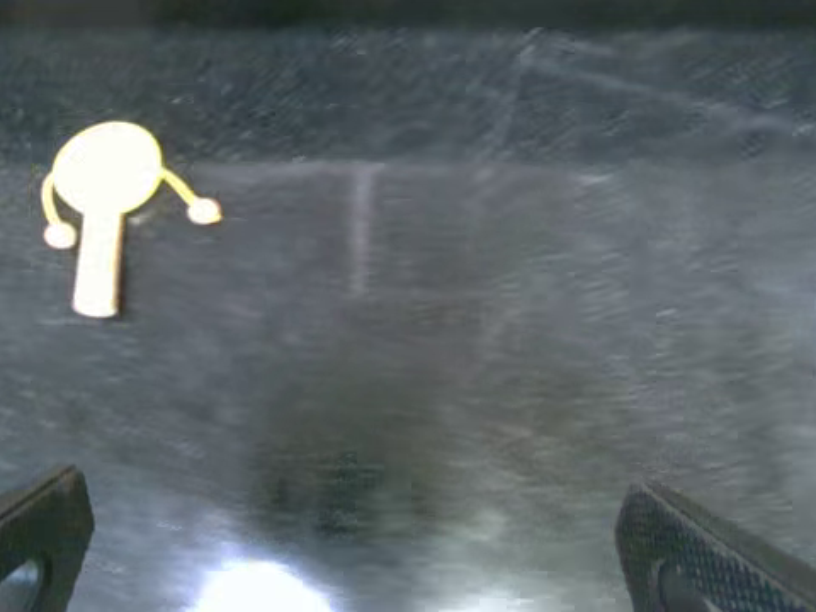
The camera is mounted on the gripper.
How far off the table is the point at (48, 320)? approximately 0.000 m
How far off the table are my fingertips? approximately 0.143 m
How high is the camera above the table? approximately 0.247 m
